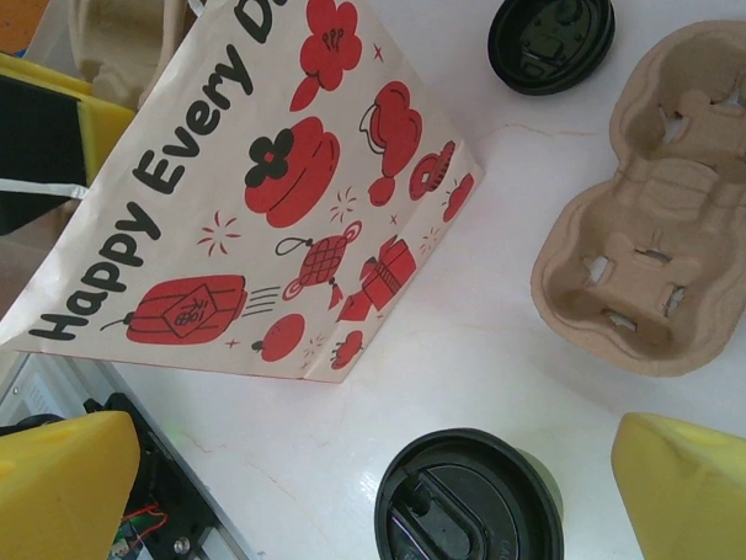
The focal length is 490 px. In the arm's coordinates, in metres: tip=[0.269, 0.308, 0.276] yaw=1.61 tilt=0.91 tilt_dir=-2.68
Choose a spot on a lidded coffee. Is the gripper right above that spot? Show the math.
Lidded coffee: pixel (469, 505)
Going straight down, the gripper lands at: (563, 437)
Error right in the picture ≈ -0.026 m
Error up in the picture ≈ -0.029 m
Picture right, in the arm's axes = (cos(yaw), sin(yaw)) = (cos(1.61), sin(1.61)) = (-0.039, 0.999)
Picture up, in the arm's axes = (-sin(yaw), cos(yaw)) = (-0.999, -0.039)
Move = error right × picture right + error up × picture up = -0.026 × (-0.039, 0.999) + (-0.029) × (-0.999, -0.039) = (0.030, -0.025) m
Goal = tip + move = (0.269, 0.308) + (0.030, -0.025) = (0.299, 0.283) m
Length of the move = √(0.030² + (-0.025)²) = 0.039 m
Lined up (within 0.02 m)? 0.039 ≥ 0.02, so no
